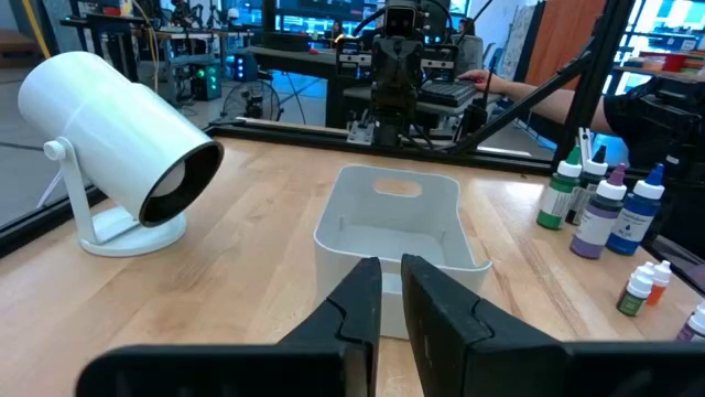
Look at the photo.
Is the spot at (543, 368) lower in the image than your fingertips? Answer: Yes
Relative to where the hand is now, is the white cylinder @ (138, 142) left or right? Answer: Left
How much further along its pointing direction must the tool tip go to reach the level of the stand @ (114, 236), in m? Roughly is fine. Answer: 0.24 m
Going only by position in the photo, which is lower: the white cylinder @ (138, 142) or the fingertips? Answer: The fingertips
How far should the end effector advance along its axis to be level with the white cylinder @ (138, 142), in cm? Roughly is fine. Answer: 22 cm
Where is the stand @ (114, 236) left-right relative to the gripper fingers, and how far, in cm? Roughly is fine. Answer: 26 cm to the left
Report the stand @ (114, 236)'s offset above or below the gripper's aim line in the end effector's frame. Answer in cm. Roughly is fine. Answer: 10 cm down
